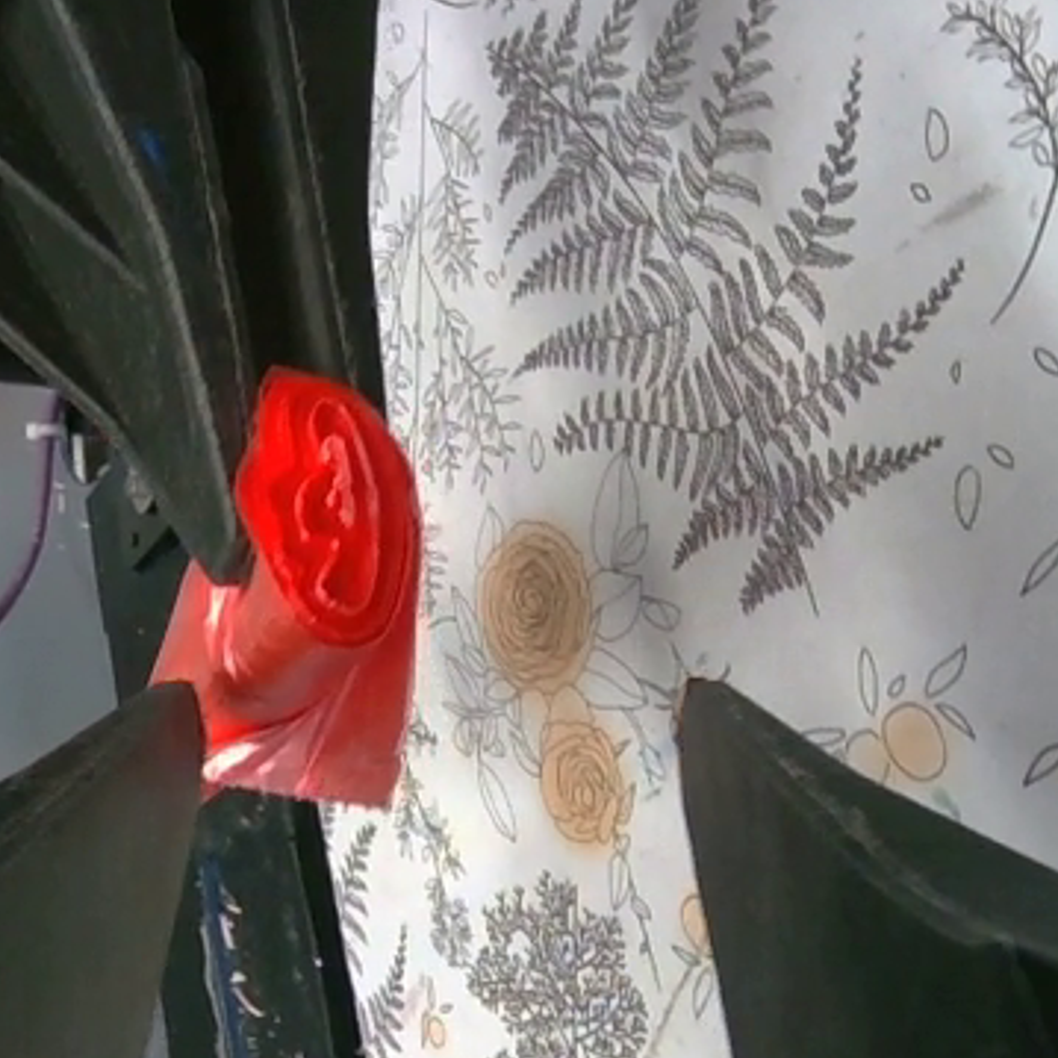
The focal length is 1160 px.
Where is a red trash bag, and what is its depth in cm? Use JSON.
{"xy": [293, 658], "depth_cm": 13.2}
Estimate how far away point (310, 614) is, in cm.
12.5
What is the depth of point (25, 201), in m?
0.158
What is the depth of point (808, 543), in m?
0.209
